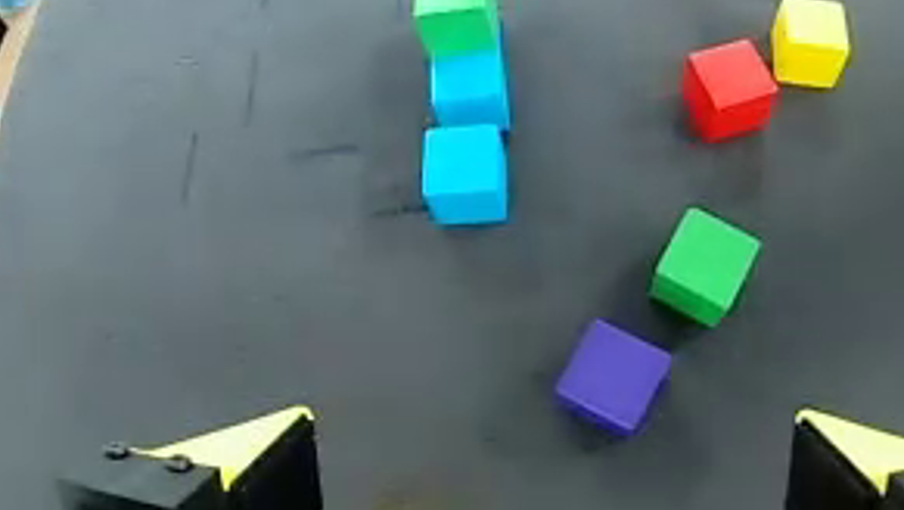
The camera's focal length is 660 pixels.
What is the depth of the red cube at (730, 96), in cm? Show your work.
Physical size ≈ 3.8 cm
Edge pixels: (719, 49), (740, 133)
Apparent size = √((740 - 719)² + (133 - 49)²) = 87 px
Distance from the camera = focal length × physical size / apparent size = 660 × 3.8 / 87 = 28.8 cm
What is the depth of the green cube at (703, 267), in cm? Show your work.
Physical size ≈ 3.1 cm
Edge pixels: (665, 249), (740, 286)
Apparent size = √((740 - 665)² + (286 - 249)²) = 84 px
Distance from the camera = focal length × physical size / apparent size = 660 × 3.1 / 84 = 24.4 cm
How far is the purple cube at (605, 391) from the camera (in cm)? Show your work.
Physical size ≈ 3.2 cm
Edge pixels: (591, 421), (633, 337)
Apparent size = √((633 - 591)² + (421 - 337)²) = 94 px
Distance from the camera = focal length × physical size / apparent size = 660 × 3.2 / 94 = 22.5 cm
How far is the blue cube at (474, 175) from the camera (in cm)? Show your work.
Physical size ≈ 3.2 cm
Edge pixels: (424, 175), (504, 175)
Apparent size = 504 - 424 = 80 px
Distance from the camera = focal length × physical size / apparent size = 660 × 3.2 / 80 = 26.4 cm
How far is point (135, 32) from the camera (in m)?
0.349
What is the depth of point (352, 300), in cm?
26.3
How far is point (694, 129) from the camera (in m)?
0.291
